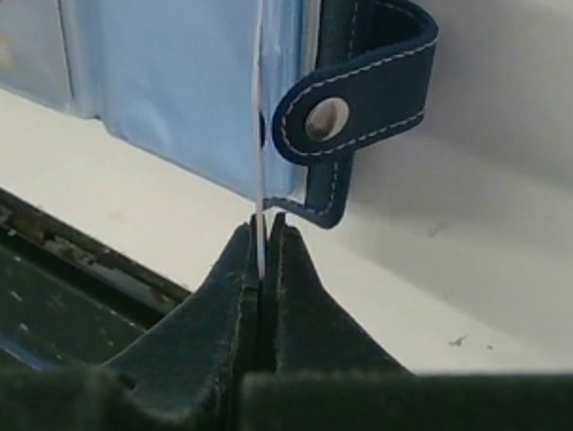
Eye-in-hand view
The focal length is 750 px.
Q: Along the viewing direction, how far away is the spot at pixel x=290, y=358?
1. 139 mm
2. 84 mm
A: 2
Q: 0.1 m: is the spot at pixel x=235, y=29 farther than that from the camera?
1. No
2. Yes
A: 2
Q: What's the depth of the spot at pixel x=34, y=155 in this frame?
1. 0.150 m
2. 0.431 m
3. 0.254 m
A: 3
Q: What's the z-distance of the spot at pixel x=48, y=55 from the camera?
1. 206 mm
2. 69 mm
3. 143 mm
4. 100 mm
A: 1
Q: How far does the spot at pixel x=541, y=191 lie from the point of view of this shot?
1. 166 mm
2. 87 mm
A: 1
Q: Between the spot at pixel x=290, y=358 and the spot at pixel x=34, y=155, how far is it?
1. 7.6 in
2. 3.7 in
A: 1
